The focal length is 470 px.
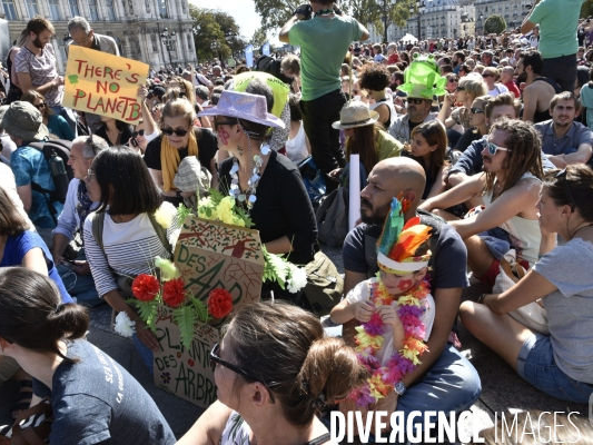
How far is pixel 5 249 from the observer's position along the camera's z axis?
2746 millimetres

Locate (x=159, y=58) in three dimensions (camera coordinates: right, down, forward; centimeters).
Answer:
(-2000, -2397, 6787)

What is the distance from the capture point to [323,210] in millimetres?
4495

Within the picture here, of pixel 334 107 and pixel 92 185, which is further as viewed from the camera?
pixel 334 107

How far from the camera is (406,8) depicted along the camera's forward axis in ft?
190

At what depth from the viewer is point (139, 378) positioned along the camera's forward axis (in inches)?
117

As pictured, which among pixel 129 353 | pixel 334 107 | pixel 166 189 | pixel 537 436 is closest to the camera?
pixel 537 436

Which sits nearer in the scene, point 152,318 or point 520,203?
point 152,318

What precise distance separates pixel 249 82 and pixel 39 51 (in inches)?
175

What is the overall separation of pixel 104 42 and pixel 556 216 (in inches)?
223

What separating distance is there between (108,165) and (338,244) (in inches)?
95.2

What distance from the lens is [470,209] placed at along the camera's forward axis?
393 cm

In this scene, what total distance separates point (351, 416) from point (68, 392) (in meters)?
1.20

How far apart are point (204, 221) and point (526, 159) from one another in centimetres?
218

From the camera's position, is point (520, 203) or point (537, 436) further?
point (520, 203)

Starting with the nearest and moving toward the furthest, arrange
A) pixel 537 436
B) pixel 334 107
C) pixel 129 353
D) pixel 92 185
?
pixel 537 436 → pixel 92 185 → pixel 129 353 → pixel 334 107

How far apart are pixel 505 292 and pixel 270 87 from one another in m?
1.92

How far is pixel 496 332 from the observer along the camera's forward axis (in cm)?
264

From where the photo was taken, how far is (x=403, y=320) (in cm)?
215

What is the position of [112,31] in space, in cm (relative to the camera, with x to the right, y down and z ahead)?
(-2494, -2592, 6298)

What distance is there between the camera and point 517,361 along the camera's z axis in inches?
102

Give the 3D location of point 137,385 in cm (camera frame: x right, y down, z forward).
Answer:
(-66, 68, 193)

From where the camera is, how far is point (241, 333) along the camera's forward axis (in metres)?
1.46
